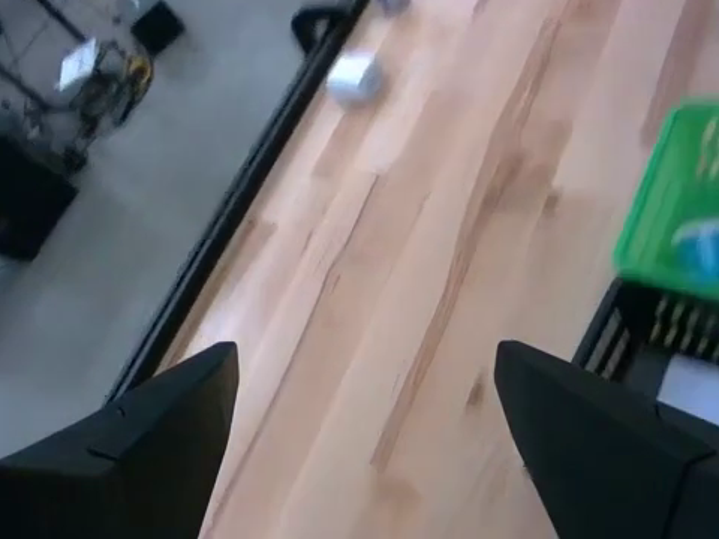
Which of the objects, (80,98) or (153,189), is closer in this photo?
(153,189)

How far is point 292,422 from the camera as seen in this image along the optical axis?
35.2 cm

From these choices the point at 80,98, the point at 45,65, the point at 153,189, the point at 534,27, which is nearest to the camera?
the point at 534,27

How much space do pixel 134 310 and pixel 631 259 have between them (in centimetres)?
194.1

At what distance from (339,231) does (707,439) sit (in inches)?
14.40

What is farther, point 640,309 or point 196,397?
point 640,309

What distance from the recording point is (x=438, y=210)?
1.274 feet

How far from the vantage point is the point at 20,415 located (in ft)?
6.16

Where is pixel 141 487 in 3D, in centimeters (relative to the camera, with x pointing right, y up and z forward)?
(-2.9, -2.9, 6.1)

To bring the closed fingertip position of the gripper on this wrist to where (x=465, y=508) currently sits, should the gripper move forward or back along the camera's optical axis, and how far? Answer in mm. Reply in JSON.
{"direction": "forward", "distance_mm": 171}

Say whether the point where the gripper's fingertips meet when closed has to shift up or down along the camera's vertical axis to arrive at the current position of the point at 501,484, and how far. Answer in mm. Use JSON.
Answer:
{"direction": "down", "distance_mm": 102}

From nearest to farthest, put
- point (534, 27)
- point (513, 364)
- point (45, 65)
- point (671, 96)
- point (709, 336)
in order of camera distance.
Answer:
point (513, 364) → point (709, 336) → point (671, 96) → point (534, 27) → point (45, 65)

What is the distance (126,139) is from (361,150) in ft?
8.45

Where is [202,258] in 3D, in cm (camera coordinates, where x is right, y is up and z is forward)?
(-15.2, 1.1, 45.8)

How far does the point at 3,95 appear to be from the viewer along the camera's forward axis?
3072 millimetres

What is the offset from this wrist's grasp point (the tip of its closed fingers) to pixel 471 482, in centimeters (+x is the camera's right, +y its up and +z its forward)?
(6.2, -10.5, 17.6)

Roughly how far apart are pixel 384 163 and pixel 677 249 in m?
0.23

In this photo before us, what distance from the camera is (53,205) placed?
2.40 meters

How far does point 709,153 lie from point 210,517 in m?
0.40

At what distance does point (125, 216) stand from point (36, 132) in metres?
1.00

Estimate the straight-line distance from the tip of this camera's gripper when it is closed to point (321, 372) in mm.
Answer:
261

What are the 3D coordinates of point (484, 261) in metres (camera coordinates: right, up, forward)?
(0.088, 0.006, 0.351)

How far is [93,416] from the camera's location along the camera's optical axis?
2.64 inches

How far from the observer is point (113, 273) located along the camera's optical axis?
2072mm

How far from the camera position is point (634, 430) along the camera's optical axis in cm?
6.8

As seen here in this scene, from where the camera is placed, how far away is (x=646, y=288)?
9.77 inches

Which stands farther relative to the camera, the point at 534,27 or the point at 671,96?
the point at 534,27
